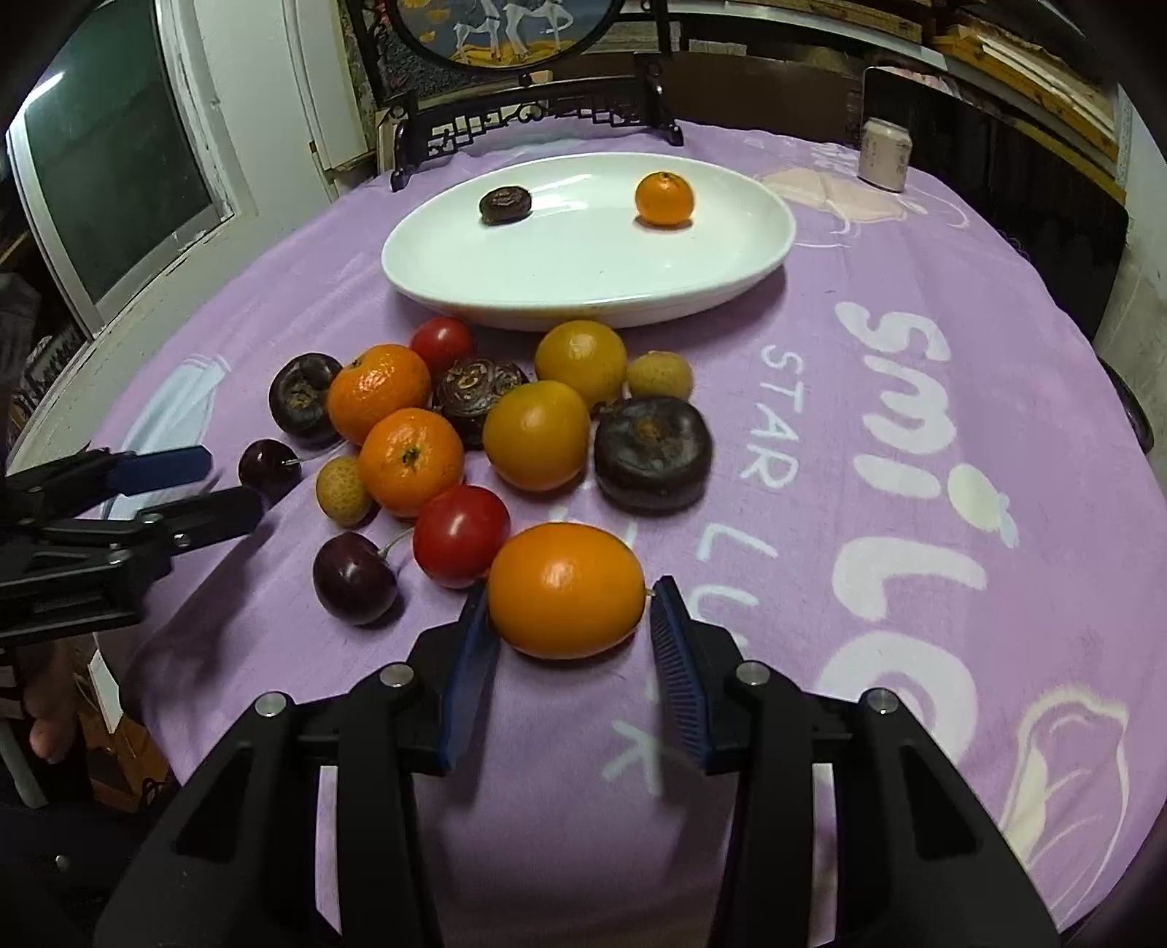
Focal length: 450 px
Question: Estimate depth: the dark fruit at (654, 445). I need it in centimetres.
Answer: 13.9 centimetres or so.

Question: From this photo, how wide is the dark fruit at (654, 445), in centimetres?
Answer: About 3.7 centimetres across.

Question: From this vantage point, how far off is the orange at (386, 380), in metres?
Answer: Somewhere near 0.156 metres.

